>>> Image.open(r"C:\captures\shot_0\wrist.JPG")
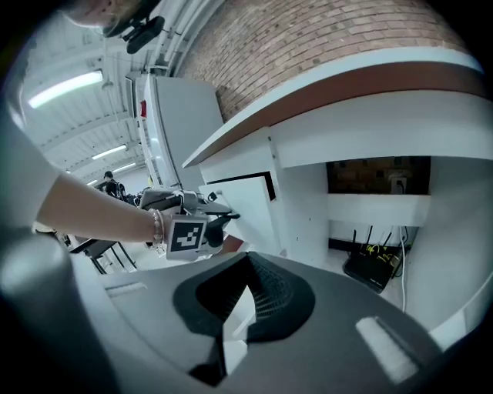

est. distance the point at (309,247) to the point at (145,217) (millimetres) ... 429
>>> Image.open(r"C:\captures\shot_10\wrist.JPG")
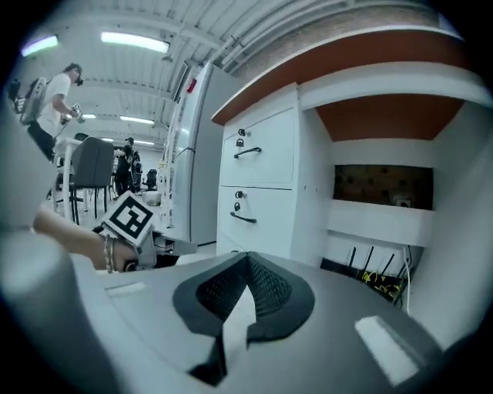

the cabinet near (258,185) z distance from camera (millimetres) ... 293
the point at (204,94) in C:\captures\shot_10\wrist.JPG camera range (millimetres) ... 646
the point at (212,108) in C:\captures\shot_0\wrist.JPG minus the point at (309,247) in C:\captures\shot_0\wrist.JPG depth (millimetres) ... 449
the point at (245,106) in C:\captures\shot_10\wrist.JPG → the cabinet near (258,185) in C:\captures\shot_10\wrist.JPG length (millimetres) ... 265
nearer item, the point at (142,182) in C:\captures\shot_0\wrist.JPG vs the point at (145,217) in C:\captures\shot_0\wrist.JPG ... point at (145,217) in C:\captures\shot_0\wrist.JPG
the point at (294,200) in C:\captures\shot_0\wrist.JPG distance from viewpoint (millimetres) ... 248
